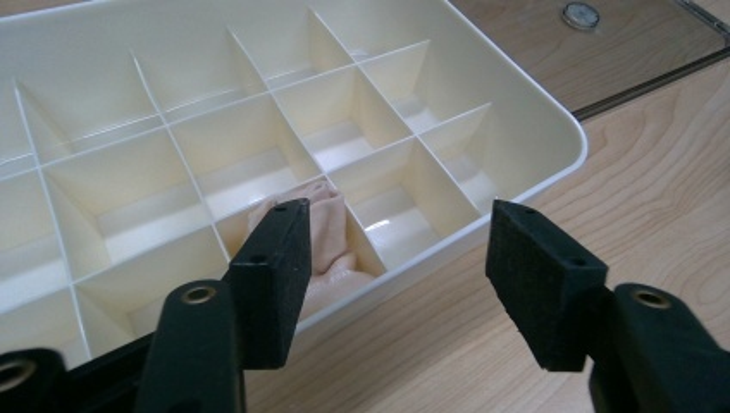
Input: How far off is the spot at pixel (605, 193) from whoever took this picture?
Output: 0.266 meters
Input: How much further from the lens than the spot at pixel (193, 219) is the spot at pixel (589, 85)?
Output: 0.105 meters
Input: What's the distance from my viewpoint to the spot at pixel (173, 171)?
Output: 0.214 meters
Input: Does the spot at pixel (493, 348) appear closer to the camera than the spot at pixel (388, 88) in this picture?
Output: yep
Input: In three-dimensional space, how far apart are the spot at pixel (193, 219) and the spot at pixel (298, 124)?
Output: 0.087 meters
